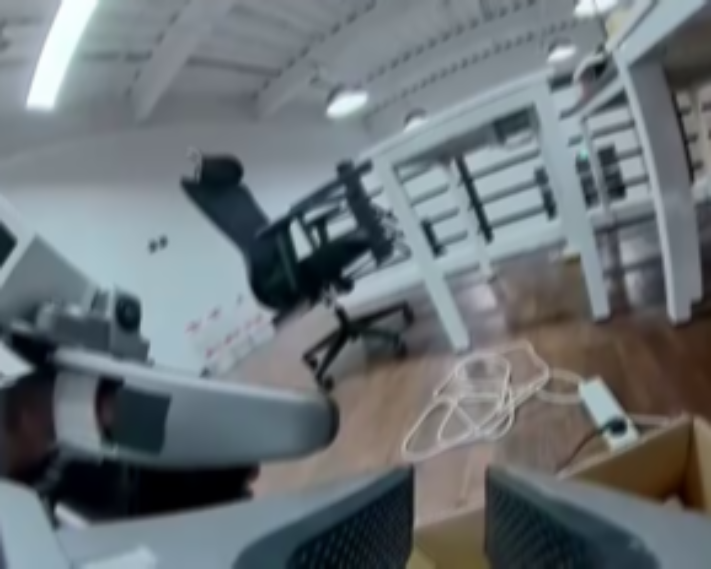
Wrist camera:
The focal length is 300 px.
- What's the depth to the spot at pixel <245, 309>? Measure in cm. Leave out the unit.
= 319
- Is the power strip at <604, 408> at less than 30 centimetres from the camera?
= nope
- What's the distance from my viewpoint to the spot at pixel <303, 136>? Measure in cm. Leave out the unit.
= 481
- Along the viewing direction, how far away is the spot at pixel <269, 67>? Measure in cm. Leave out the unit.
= 358
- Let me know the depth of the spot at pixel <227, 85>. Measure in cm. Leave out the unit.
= 359
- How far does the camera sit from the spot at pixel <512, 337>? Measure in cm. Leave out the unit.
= 92
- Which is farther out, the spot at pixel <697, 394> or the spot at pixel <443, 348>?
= spot at pixel <443, 348>
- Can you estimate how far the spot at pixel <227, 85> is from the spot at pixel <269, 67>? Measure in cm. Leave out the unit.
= 56
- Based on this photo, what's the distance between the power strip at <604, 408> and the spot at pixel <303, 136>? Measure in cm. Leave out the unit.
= 528
